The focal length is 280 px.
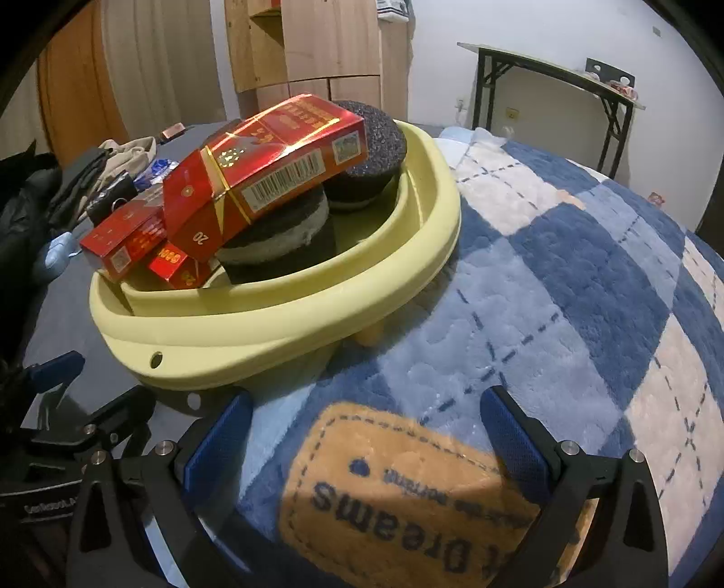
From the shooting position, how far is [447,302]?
0.146 meters

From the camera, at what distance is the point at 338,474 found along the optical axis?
101mm

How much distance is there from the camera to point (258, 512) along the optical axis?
8.9 cm

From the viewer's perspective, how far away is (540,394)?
11.1cm

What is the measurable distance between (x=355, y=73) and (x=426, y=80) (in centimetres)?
55.8

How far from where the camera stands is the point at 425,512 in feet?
0.293

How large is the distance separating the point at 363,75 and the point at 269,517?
1.879 metres

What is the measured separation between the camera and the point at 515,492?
3.52 inches

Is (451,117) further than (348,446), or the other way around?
(451,117)

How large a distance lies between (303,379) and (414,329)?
6.0cm

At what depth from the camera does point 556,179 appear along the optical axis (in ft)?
0.679

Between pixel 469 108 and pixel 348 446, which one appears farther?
pixel 469 108

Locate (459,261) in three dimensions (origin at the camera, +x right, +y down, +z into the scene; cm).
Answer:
(5.9, -2.8, 16.0)

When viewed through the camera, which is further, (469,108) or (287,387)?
(469,108)

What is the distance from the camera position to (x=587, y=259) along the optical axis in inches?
5.74

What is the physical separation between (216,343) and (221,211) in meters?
0.053

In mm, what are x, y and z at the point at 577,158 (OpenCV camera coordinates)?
(1459, -1022, 1257)
